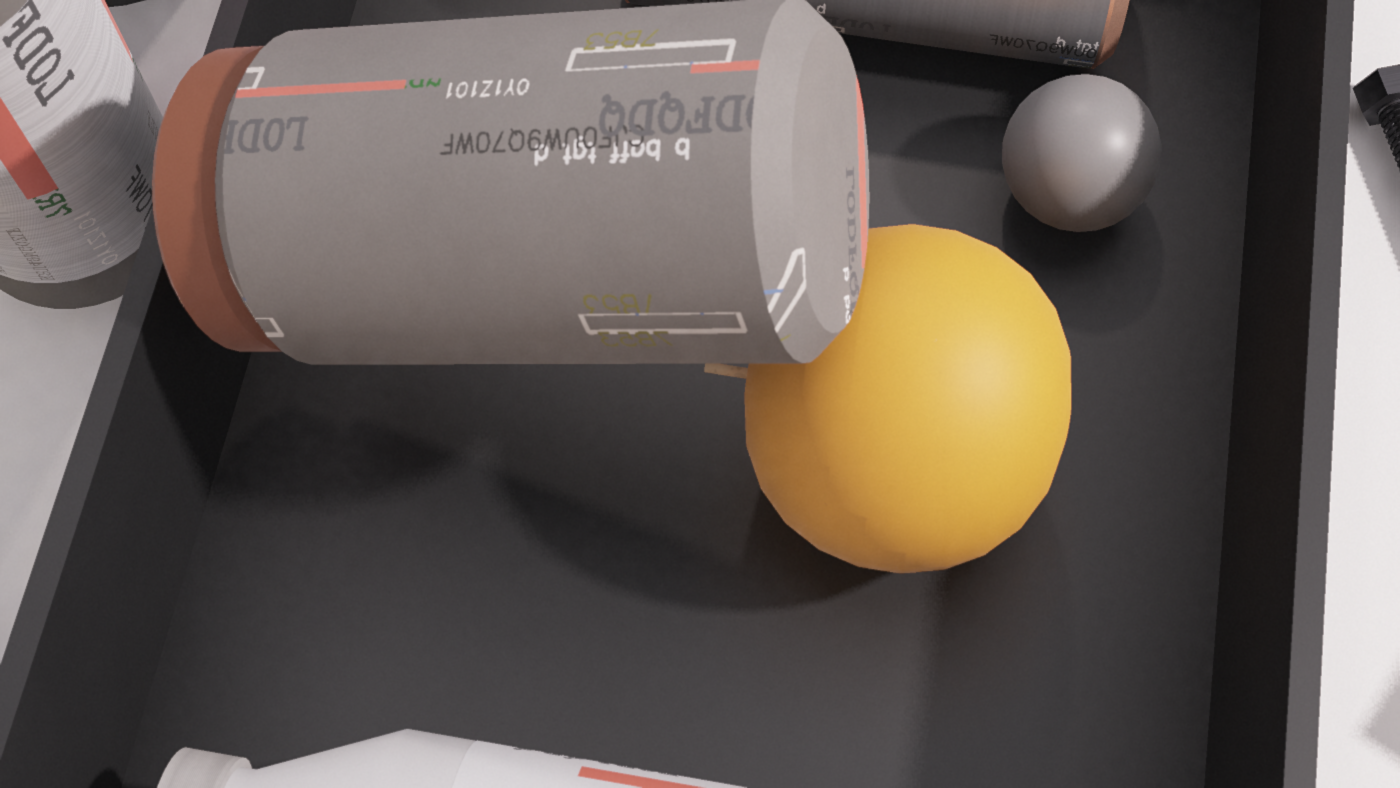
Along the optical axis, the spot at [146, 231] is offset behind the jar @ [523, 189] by 5.8 cm.
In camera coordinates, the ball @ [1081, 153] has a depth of 46.9 cm.
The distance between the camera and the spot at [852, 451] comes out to 40.5 cm.
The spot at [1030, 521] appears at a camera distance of 46.9 cm.
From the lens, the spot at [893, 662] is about 45.5 cm away.
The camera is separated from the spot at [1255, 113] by 51.1 cm.
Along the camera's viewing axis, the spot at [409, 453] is 47.8 cm out.
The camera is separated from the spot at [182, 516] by 45.8 cm.
